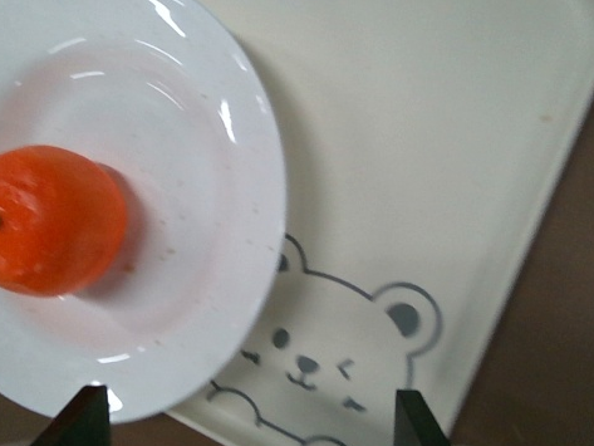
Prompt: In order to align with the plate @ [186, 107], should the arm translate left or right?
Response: left

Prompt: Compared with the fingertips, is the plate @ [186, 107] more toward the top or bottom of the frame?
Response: top

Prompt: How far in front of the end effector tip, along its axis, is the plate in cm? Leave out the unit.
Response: 9.5

